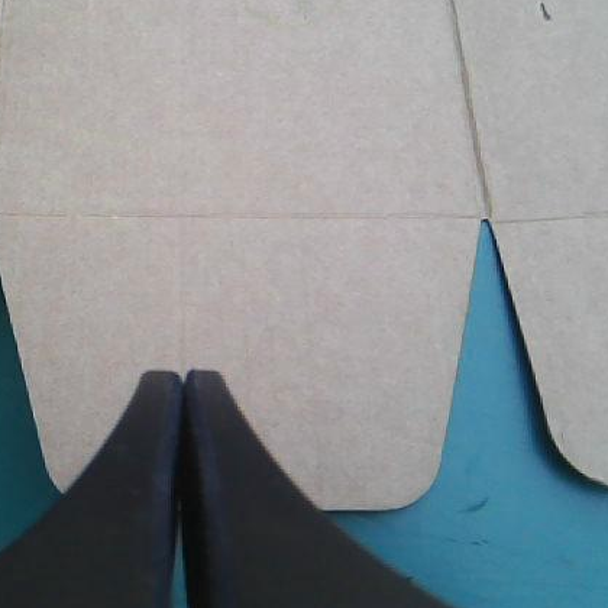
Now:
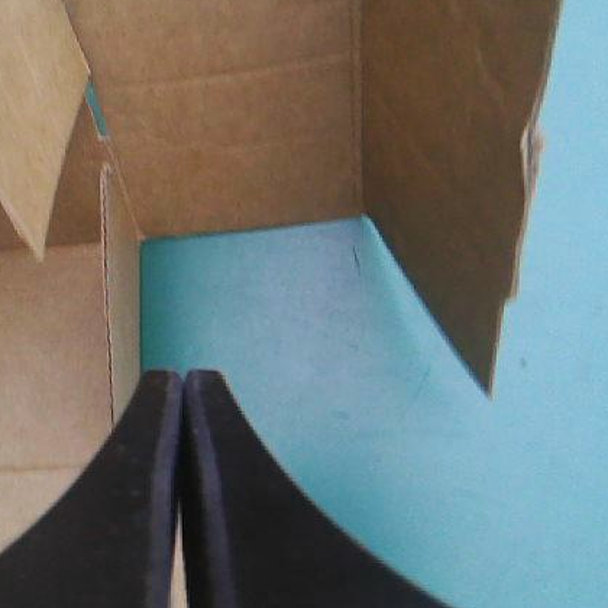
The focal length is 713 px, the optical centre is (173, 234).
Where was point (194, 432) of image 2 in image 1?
on the gripper
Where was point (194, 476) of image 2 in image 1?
on the gripper
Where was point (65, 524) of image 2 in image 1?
on the gripper
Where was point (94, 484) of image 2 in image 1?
on the gripper
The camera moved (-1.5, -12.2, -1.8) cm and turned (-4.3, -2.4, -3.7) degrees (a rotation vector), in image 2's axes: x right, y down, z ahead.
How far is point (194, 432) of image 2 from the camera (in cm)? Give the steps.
Match in image 1: it moves with the camera, so can't triangulate
Depth by eye ≈ 9.7 cm
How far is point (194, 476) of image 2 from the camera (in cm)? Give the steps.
Match in image 1: it moves with the camera, so can't triangulate
Depth by eye ≈ 9.1 cm
